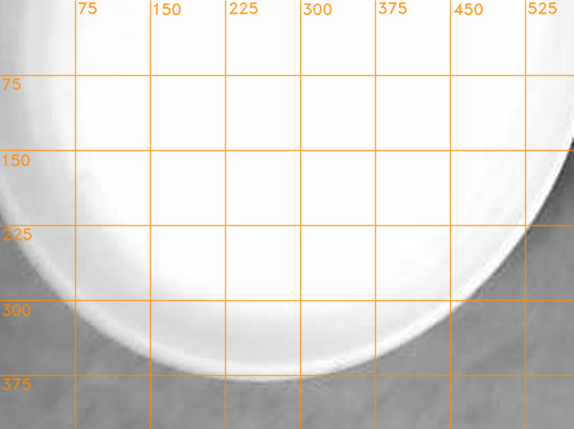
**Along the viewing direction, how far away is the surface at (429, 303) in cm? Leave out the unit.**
27.0

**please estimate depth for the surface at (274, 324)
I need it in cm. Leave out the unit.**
29.6

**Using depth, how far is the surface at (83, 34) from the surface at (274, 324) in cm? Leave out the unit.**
11.9

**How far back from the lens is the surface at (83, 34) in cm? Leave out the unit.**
32.7

